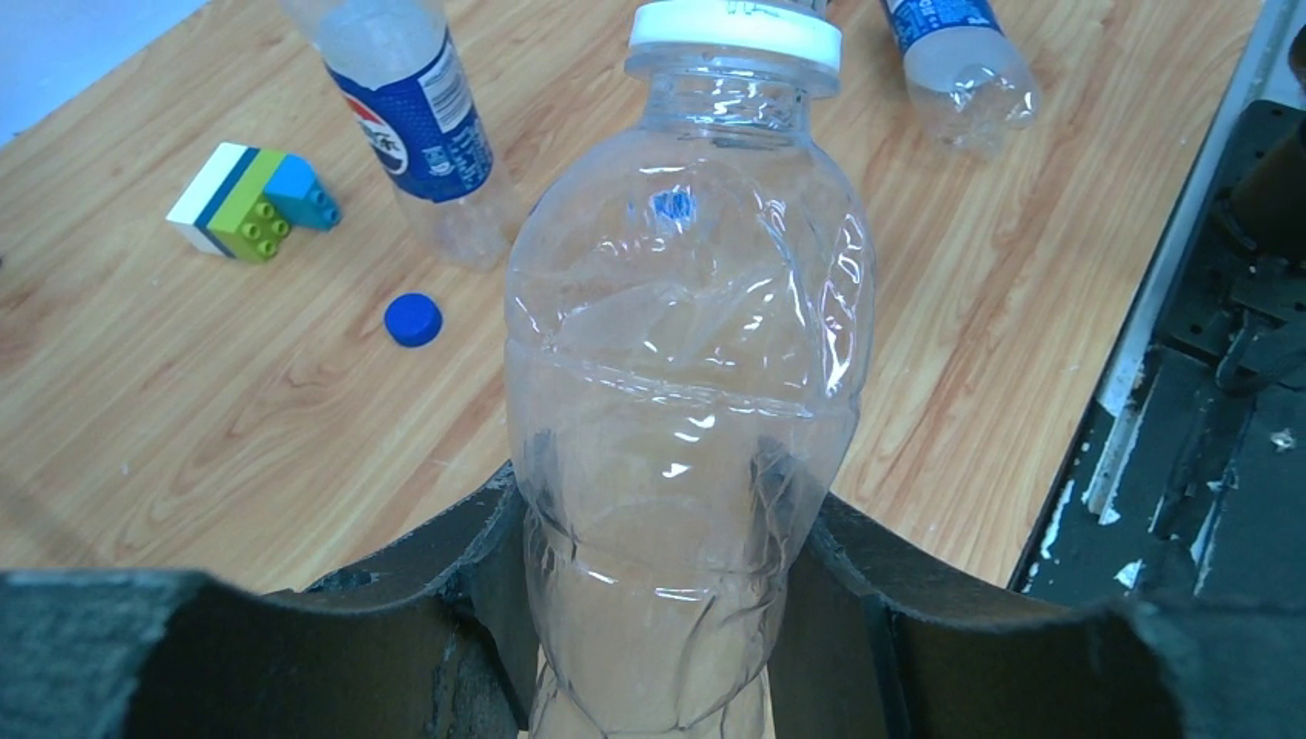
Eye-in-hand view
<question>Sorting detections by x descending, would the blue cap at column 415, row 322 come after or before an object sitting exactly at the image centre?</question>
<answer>After.</answer>
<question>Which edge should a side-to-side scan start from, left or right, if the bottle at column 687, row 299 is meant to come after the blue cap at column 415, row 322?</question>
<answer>Left.</answer>
